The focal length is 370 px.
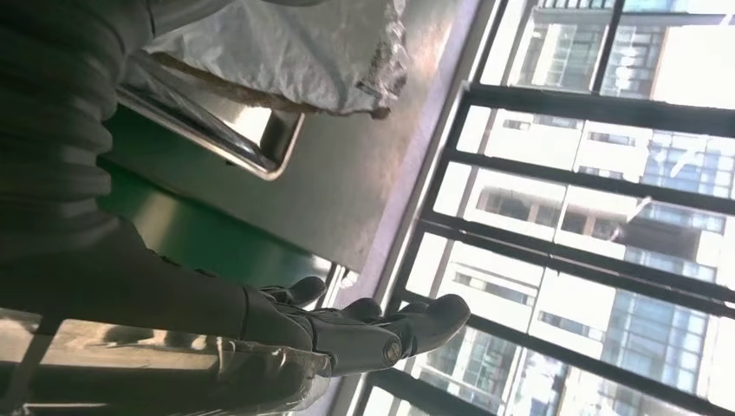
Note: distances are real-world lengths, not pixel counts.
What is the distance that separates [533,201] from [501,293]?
74.7cm

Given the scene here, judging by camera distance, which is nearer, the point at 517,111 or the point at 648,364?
the point at 648,364

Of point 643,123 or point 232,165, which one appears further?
point 643,123

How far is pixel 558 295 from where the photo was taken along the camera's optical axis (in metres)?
2.562

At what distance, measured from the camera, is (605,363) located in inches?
91.63

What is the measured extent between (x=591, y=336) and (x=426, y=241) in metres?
1.294

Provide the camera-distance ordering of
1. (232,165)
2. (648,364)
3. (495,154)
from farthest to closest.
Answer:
1. (495,154)
2. (648,364)
3. (232,165)

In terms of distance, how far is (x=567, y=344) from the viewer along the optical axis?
2.443m

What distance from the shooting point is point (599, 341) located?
7.805ft

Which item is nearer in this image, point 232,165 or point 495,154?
point 232,165

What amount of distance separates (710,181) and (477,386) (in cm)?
204.9

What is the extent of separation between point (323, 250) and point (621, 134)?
117.87 inches

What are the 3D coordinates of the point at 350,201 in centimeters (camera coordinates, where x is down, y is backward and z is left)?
(-1.8, -59.5, 2.5)

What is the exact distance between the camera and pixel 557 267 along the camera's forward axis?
261.5 centimetres

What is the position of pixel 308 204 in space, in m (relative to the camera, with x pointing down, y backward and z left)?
(-0.011, -0.497, 0.076)

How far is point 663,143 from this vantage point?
2.606 meters

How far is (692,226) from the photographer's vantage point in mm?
2389

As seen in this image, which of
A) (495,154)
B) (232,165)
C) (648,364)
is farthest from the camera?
(495,154)

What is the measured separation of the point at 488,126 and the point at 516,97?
0.313 metres

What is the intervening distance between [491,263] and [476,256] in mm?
120

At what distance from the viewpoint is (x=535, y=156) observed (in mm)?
2937

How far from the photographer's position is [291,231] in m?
0.479

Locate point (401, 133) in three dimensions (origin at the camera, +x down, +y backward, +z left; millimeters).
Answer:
(-149, -704, -67)
